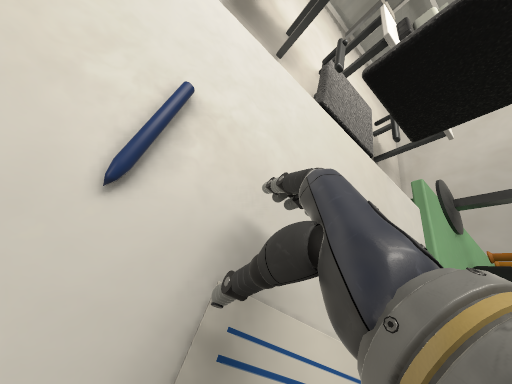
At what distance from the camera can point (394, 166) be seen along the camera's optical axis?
9.476 ft

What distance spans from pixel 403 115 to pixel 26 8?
1107mm

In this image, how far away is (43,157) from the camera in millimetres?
156

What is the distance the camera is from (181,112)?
23.9 centimetres

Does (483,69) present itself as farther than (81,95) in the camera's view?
Yes

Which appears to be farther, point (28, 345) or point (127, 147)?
point (127, 147)

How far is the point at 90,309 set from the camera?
0.482 ft

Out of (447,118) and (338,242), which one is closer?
(338,242)

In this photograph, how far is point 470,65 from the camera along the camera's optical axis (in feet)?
2.176

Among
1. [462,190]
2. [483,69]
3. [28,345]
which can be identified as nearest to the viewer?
[28,345]

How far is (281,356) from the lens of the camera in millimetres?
222

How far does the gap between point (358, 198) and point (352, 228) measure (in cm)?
2.7

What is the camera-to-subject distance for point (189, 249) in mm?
200

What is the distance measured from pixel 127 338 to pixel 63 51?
0.262m

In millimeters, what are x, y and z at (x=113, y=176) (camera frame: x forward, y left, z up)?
(169, 123, 13)

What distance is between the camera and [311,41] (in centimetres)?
240.5

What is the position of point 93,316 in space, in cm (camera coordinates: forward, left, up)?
(14.7, 12.2, -9.3)

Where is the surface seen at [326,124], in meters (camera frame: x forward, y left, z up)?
(0.446, -0.161, 0.154)

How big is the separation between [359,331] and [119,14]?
356 mm

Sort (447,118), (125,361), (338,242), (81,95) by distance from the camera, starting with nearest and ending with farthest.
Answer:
(338,242)
(125,361)
(81,95)
(447,118)

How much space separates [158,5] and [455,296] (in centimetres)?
39.5

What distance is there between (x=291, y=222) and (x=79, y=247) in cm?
23.8

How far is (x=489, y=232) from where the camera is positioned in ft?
6.203
